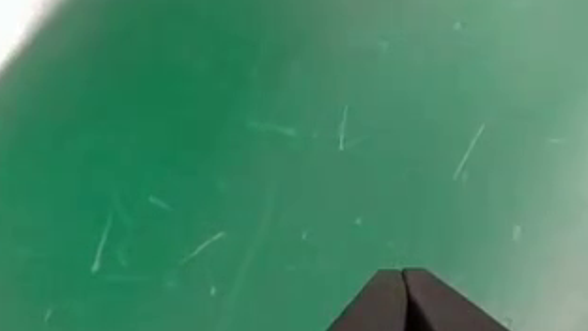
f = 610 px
[request] What is the true 3D distance from the point at [532, 38] to the point at [235, 104] (centimetres)? Roughly is fine. Say it as you would aloud.
[reply] nine centimetres
[request] How far is the point at [573, 209] located from the point at [286, 49] (centimetres)? Roughly is fine. Say it as you would aloud.
[reply] ten centimetres
[request] Depth estimate for the point at [585, 14], please. (in centimetres) Roughly is fine. Say it as you would aloud.
[reply] eighteen centimetres
